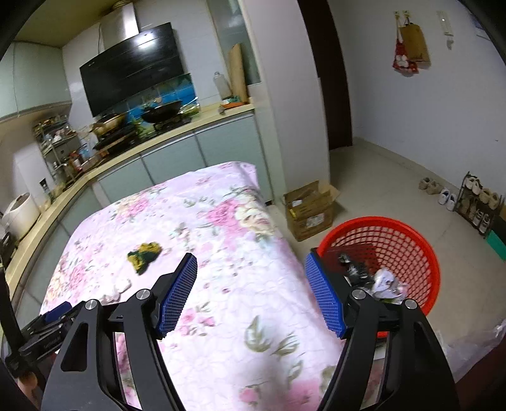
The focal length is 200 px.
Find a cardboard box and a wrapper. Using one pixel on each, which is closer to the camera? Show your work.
Cardboard box: pixel (311, 209), depth ≈ 106.2 cm
Wrapper: pixel (144, 253), depth ≈ 30.3 cm
Comparison: 30.3 < 106.2
Closer to the camera: wrapper
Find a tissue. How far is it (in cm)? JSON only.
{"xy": [119, 289], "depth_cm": 27.2}
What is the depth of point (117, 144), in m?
1.053
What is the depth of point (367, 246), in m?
0.317
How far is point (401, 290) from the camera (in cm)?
22.5
